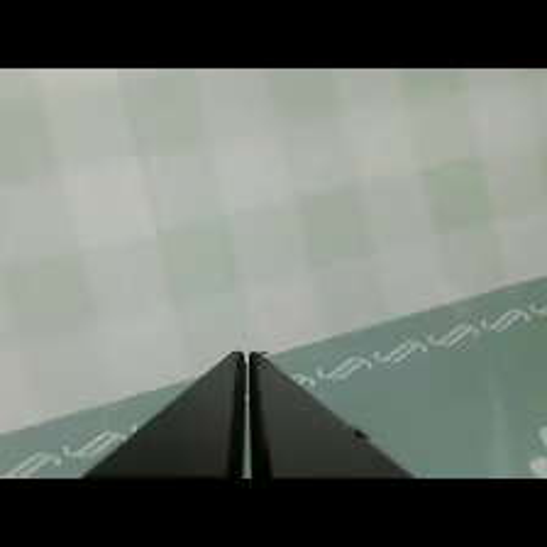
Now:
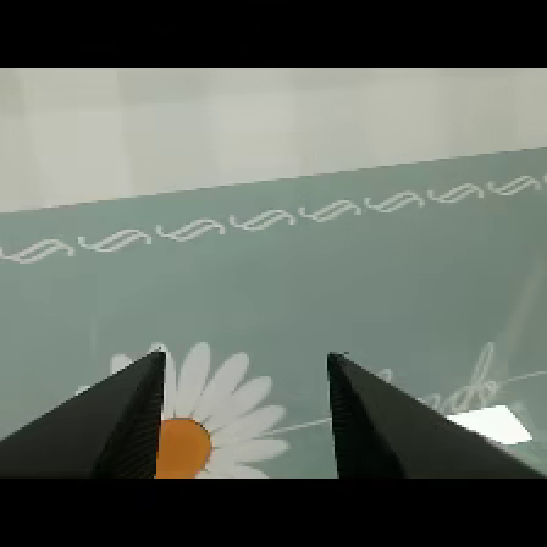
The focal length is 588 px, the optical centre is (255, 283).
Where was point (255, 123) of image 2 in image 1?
[147, 338]
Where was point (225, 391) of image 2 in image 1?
out of view
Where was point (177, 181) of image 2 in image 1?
[83, 399]
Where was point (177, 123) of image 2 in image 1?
[76, 350]
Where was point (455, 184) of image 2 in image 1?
[348, 358]
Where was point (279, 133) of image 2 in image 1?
[171, 342]
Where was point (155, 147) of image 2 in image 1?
[59, 374]
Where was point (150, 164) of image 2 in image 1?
[56, 389]
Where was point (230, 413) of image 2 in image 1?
out of view
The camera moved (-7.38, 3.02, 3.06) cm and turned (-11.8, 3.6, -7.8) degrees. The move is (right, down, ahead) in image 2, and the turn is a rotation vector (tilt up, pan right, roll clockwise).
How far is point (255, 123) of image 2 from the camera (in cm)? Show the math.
Same point in image 1: (147, 338)
Lens distortion: small
With the camera's turn undone = (147, 338) rotated by (11.8, -3.6, 7.8) degrees = (109, 199)
Shift in x = 109 − 255 = -146 px
Pixels from centre = 109 − 255 = -146 px
Depth = (focal length × move right − pixels from centre × move ahead) ÷ shift = (588 × (-7.38) − (-146) × 3.06) ÷ (-146) = (-4339.44 − (-446.76)) ÷ (-146) = -3892.68 ÷ (-146) = 26.7 cm
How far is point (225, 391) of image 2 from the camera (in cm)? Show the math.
Same point in image 1: out of view, so can't triangulate
Depth by eye ≈ 30.0 cm
